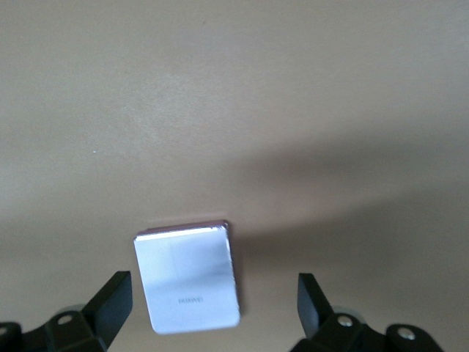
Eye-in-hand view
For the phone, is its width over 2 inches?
yes
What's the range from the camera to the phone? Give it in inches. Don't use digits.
nine inches
